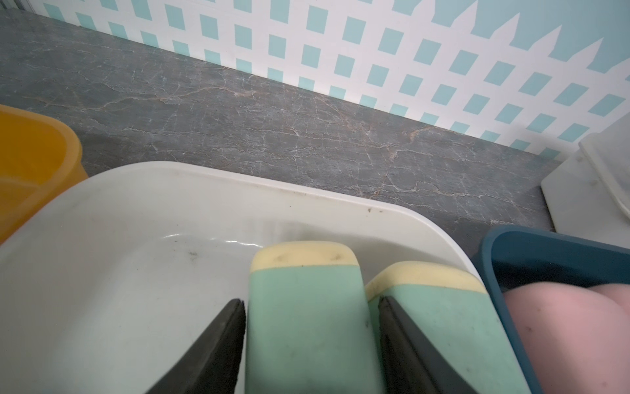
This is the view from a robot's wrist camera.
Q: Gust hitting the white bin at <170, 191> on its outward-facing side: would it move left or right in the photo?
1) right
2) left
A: 1) right
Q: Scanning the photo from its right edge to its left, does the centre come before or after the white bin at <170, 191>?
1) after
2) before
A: 2) before
